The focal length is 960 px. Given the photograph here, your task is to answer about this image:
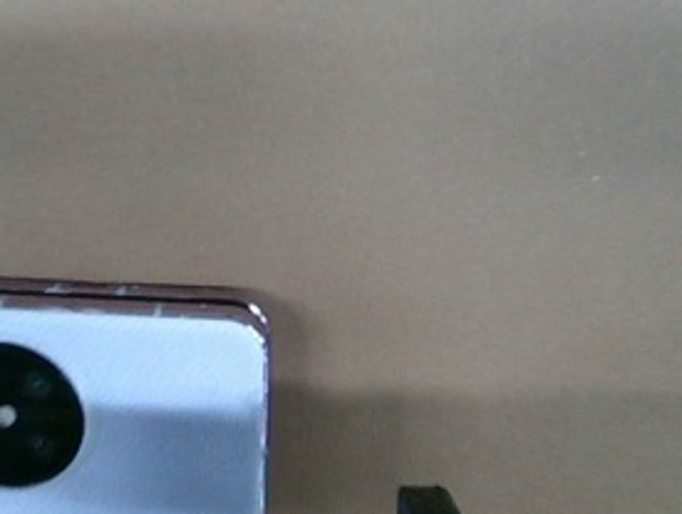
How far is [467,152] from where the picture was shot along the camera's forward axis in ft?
0.623

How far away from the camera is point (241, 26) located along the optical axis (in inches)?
7.10

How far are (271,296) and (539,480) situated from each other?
6.7cm

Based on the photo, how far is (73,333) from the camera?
0.177 m

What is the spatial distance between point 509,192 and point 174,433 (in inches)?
3.11

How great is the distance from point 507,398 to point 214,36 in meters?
0.094

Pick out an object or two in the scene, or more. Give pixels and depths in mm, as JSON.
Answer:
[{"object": "phone", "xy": [93, 512], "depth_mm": 187}]

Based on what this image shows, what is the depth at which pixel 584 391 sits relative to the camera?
0.675 ft

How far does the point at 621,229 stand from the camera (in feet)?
0.643

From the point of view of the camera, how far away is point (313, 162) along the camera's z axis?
0.621ft

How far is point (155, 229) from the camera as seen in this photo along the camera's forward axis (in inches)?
7.56

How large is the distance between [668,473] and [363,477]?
0.061 meters

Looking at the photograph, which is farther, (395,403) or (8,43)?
(395,403)

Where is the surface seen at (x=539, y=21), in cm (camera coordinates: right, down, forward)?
(3.6, -4.4, 18.3)

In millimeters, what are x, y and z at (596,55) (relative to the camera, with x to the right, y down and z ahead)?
(47, -38, 185)

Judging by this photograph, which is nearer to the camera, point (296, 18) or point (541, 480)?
point (296, 18)

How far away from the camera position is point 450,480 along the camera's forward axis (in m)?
0.211
